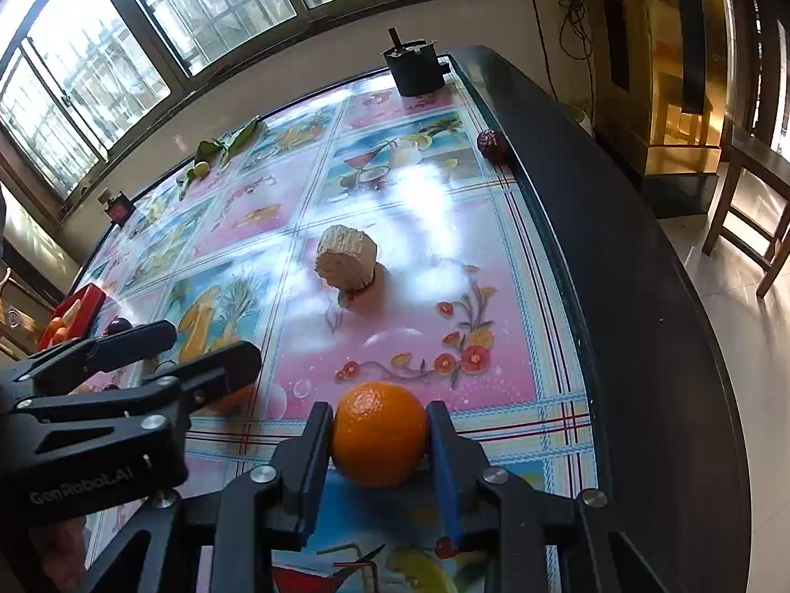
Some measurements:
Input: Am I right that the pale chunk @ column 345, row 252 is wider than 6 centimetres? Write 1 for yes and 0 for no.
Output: 0
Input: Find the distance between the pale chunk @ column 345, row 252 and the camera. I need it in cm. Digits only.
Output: 15.8
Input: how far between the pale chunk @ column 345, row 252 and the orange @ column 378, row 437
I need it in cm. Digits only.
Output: 9.3
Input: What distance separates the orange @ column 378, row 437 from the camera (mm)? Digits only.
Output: 97
